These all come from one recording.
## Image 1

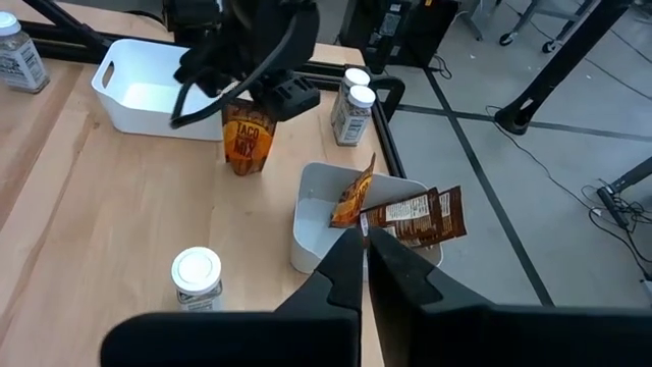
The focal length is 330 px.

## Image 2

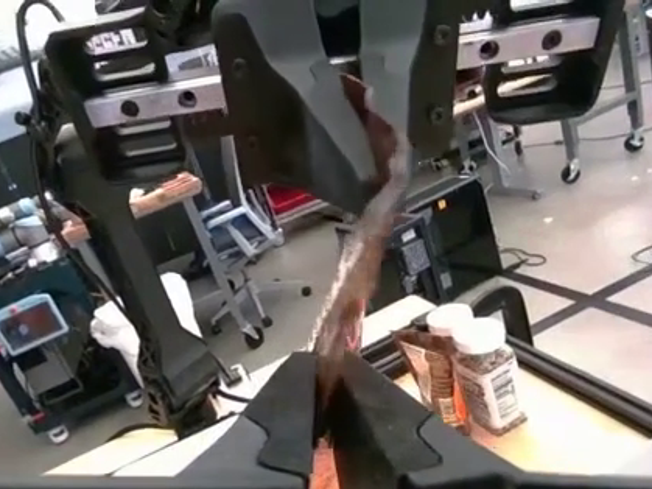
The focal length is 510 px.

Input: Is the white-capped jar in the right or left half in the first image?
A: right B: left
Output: B
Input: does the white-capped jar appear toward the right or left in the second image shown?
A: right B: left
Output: A
